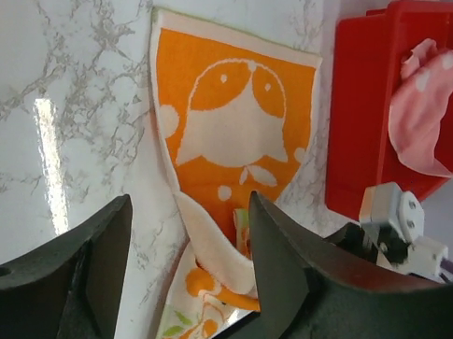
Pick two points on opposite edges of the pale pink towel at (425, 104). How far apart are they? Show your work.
True span ≈ 23.3 cm
Opposite edges: (417, 171), (434, 41)
Apparent span = √((434 − 417)² + (171 − 41)²) = 131 px
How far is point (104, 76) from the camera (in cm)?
27.4
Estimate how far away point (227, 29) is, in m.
0.342
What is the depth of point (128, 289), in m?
0.329
